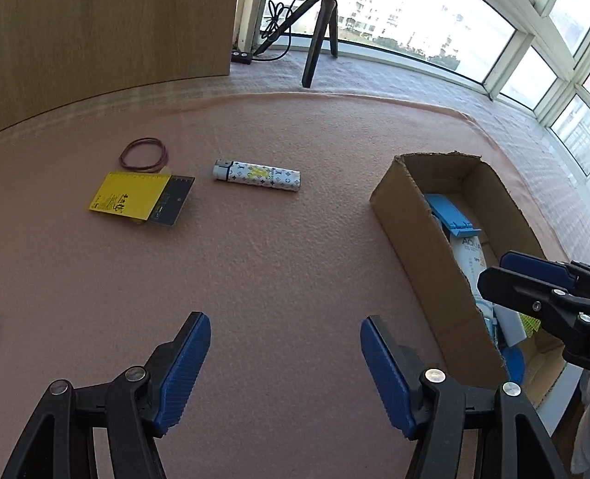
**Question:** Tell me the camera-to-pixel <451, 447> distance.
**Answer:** 4.4 centimeters.

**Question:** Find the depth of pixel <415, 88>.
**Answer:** 52.7 centimeters.

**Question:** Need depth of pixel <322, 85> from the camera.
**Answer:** 40.5 centimeters.

